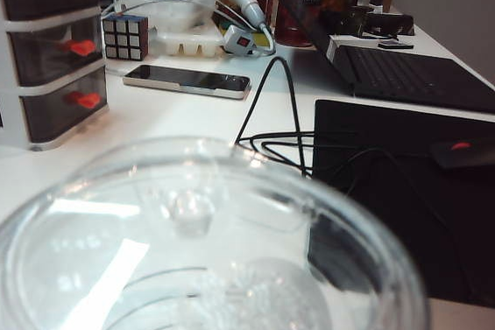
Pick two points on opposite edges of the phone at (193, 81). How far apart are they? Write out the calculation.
True size ≈ 16.6 cm
Edge pixels: (127, 73), (248, 88)
Apparent size = √((248 − 127)² + (88 − 73)²) = 122 px
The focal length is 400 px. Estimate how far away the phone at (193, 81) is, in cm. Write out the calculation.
Depth = focal length × true size ÷ apparent size = 400 × 16.6 ÷ 122 = 54.4 cm
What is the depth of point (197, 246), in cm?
26.8
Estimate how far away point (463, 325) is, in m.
0.19
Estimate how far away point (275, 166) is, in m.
0.36
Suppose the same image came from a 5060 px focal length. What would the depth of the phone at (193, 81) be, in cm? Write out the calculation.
Depth = focal length × true size ÷ apparent size = 5060 × 16.6 ÷ 122 = 688.5 cm
